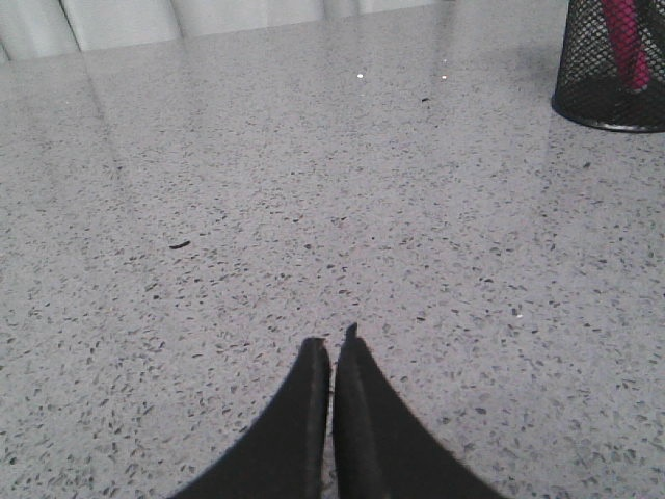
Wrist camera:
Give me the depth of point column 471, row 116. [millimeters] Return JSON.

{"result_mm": 323}

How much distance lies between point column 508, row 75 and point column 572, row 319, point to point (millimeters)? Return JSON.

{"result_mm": 251}

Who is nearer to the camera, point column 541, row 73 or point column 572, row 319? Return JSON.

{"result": "point column 572, row 319"}

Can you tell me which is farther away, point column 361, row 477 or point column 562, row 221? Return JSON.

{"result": "point column 562, row 221"}

